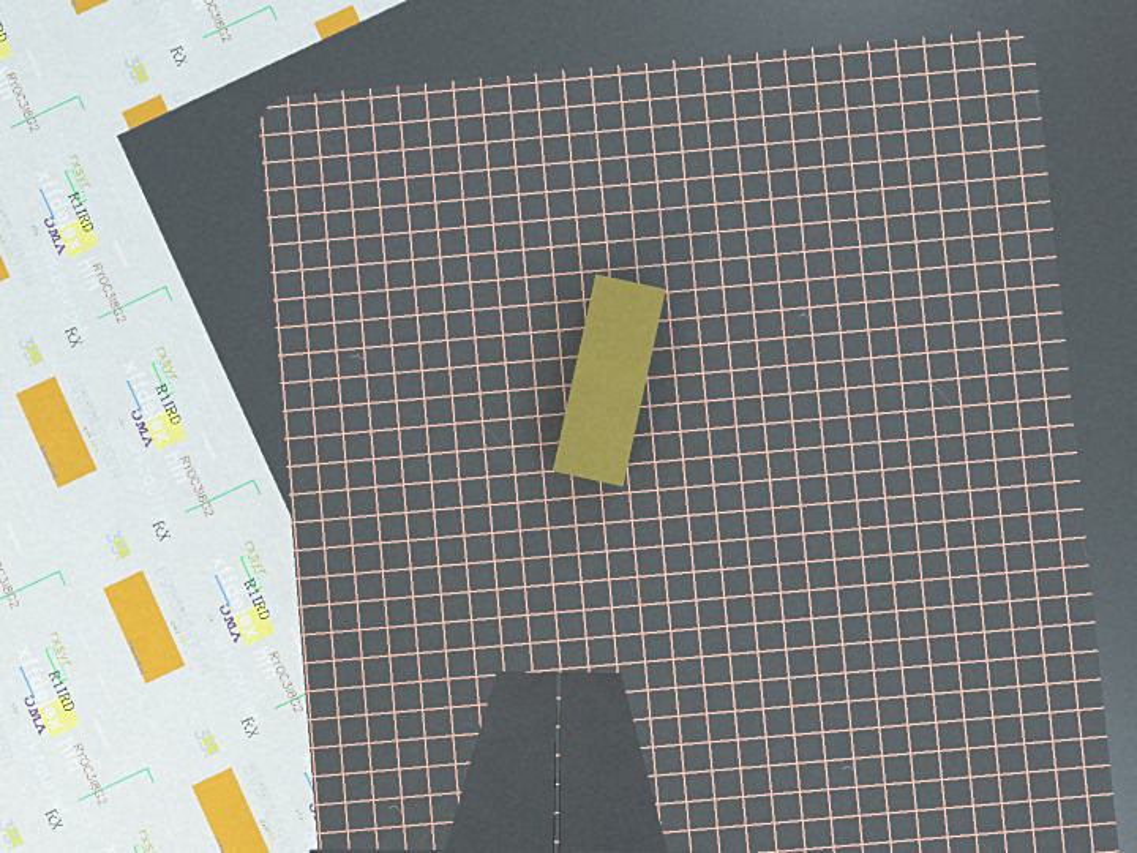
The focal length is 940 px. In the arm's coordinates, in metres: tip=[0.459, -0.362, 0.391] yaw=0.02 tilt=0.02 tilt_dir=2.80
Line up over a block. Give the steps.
Block: at (608, 379)
Spot straight below the gripper: (571, 551)
Error right in the picture ≈ 0.017 m
Error up in the picture ≈ 0.081 m
Picture right, in the arm's axes = (cos(yaw), sin(yaw)) = (cos(0.02), sin(0.02)) = (1.000, 0.020)
Picture up, in the arm's axes = (-sin(yaw), cos(yaw)) = (-0.020, 1.000)
Move = error right · picture right + error up · picture up = 0.017 · (1.000, 0.020) + 0.081 · (-0.020, 1.000) = (0.015, 0.081) m
Goal = tip + move = (0.459, -0.362) + (0.015, 0.081) = (0.474, -0.281) m
Length of the move = √(0.015² + 0.081²) = 0.082 m
Lined up to begin with (within 0.02 m)? 0.082 ≥ 0.02, so no
